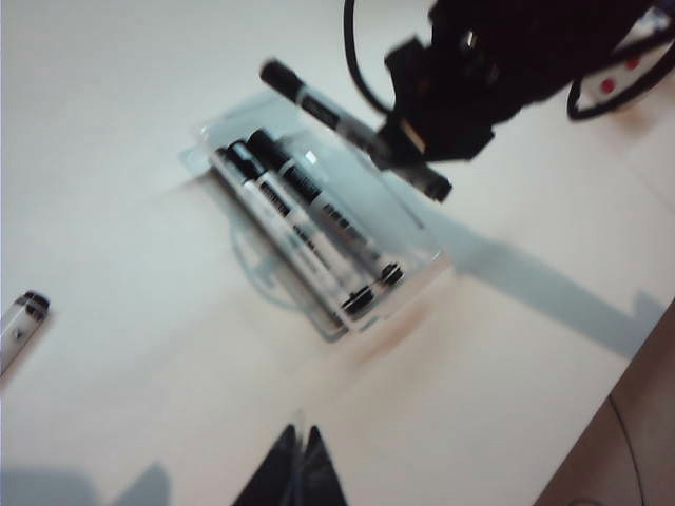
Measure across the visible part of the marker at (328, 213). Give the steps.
True size ~ 14.4 cm
Opposite edges: (251, 134), (395, 282)
Size in the image = sqrt((395 - 251)**2 + (282 - 134)**2) = 206 px
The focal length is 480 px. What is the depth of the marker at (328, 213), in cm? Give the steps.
Depth = focal length * true size / size in the image = 480 * 14.4 / 206 = 33.6 cm
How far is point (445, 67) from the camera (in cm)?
20.4
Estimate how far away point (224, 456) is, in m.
0.251
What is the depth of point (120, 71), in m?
0.347
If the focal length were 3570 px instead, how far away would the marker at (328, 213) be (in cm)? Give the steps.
Depth = focal length * true size / size in the image = 3570 * 14.4 / 206 = 249.6 cm
